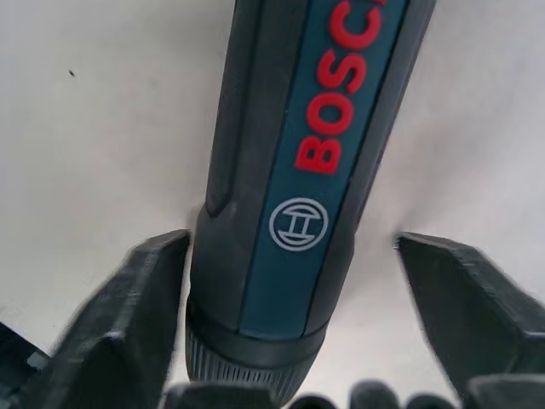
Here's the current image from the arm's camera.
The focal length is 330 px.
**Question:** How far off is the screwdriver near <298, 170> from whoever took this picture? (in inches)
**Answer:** Approximately 2.5 inches.

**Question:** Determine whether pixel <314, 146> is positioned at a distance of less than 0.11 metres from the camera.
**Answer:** Yes.

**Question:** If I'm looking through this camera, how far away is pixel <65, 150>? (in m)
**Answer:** Approximately 0.098 metres.

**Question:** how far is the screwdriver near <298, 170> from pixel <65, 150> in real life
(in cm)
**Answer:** Approximately 7.5 centimetres.

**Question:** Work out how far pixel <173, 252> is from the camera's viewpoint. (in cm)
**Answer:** Approximately 8.7 centimetres.

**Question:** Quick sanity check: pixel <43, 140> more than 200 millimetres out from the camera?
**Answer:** No.

